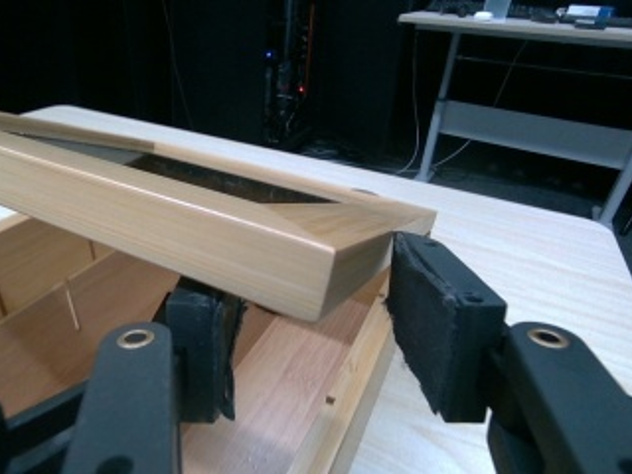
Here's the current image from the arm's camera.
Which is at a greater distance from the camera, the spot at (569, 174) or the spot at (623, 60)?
The spot at (569, 174).

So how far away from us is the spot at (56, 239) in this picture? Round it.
26 cm.

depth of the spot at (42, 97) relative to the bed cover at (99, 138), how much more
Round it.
No bed cover in this image.

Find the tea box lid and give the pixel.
(158, 216)

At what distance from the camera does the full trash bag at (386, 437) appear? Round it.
Not in this picture.

